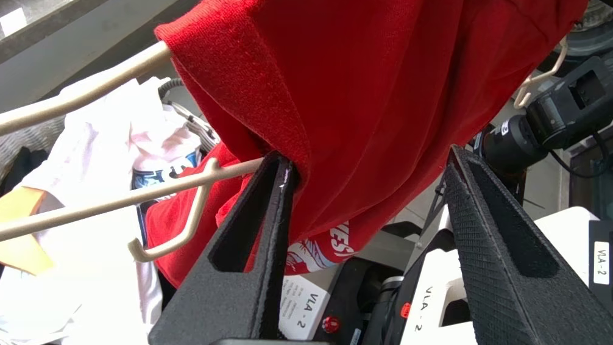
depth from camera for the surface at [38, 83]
It's 84.2 centimeters away.
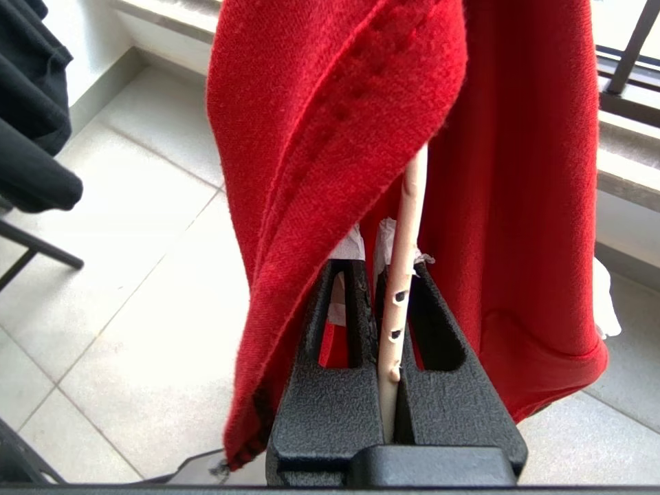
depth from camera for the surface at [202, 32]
It's 105.0 centimeters away.
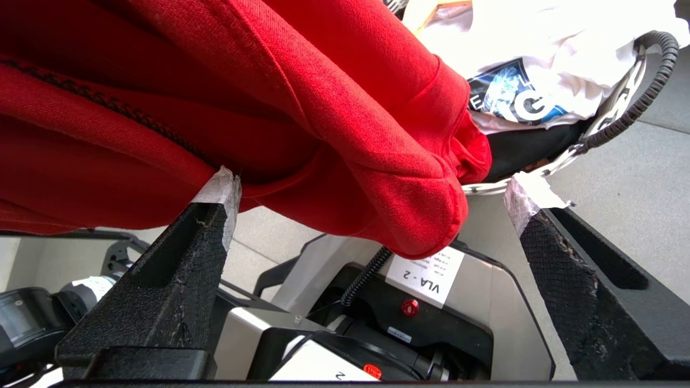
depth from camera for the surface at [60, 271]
It's 128.2 centimeters away.
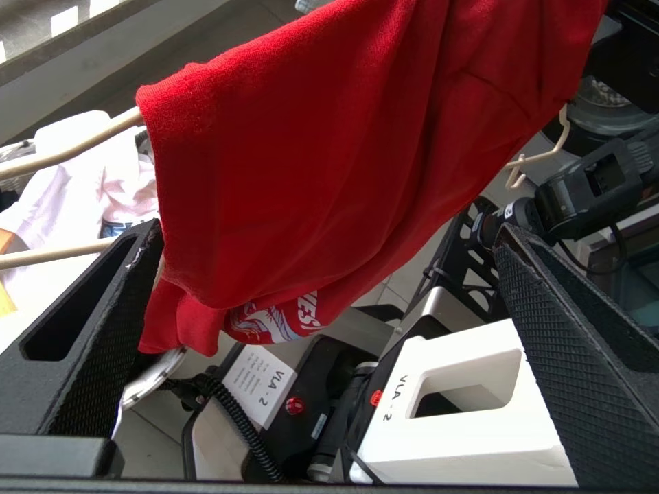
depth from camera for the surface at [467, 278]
It's 71.0 centimeters away.
